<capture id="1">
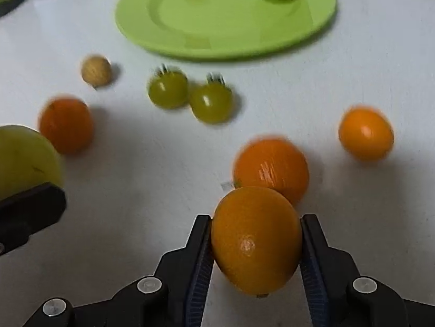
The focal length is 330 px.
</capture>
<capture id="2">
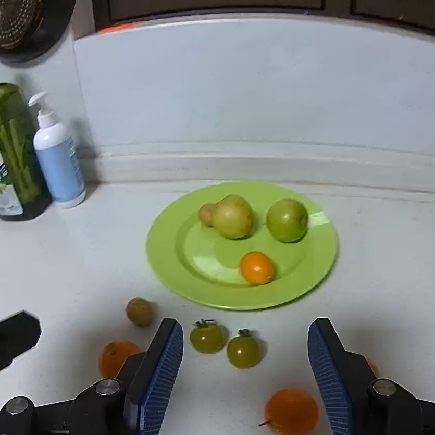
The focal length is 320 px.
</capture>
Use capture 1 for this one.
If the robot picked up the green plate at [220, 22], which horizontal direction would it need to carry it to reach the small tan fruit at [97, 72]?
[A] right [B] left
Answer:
B
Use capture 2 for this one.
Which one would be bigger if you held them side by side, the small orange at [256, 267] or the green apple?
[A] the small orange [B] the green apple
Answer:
B
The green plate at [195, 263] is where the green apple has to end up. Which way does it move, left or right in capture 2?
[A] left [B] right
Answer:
A
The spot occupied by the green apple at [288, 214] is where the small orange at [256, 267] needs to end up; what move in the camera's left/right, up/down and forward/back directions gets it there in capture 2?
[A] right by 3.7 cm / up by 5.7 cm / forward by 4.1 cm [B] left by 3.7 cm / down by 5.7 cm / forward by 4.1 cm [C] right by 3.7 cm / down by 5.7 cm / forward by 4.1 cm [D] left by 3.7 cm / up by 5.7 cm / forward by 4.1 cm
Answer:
A
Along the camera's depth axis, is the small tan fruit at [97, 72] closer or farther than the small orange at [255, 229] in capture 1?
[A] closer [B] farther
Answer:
B
